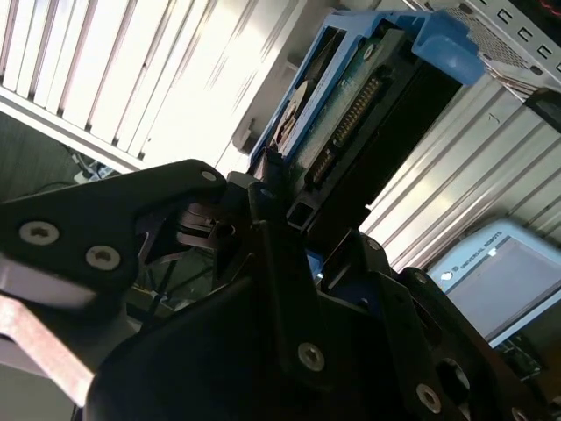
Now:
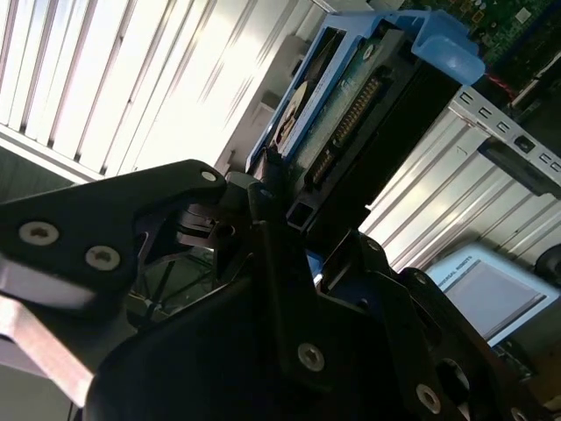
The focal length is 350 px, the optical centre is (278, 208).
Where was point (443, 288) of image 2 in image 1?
[468, 268]
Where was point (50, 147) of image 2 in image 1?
[60, 116]
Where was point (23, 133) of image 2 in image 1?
[31, 101]
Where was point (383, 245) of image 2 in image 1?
[407, 222]
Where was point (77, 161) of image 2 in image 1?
[88, 131]
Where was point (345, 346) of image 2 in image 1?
on the gripper
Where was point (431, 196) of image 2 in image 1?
[459, 168]
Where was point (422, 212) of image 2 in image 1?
[449, 186]
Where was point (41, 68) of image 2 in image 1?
[51, 29]
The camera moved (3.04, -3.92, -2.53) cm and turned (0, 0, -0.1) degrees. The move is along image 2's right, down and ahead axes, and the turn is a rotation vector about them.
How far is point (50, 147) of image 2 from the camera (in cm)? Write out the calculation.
Match in image 1: (60, 116)
Lens distortion: small
Corrected for the turn = (60, 116) rotated by (0, 0, 0.1) degrees = (60, 116)
Disparity in y = 116 - 147 = -31 px
Pixels from centre = 116 - 208 = -92 px
Depth = (focal length * move down - pixels from centre * move ahead) / disparity = (350 * (-3.92) - (-92) * (-2.53)) / (-31) = (-1372 - 232.76) / (-31) = -1604.76 / (-31) = 51.8 cm
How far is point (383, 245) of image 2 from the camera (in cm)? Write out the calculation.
Match in image 1: (407, 222)
Lens distortion: small
Corrected for the turn = (407, 222) rotated by (0, 0, 0.1) degrees = (407, 222)
Disparity in x = 407 - 383 = 24 px
Pixels from centre = 407 - 278 = 129 px
Depth = (focal length * move right - pixels from centre * move ahead) / disparity = (350 * 3.04 - 129 * (-2.53)) / 24 = (1064 - (-326.37)) / 24 = 1390.37 / 24 = 57.9 cm
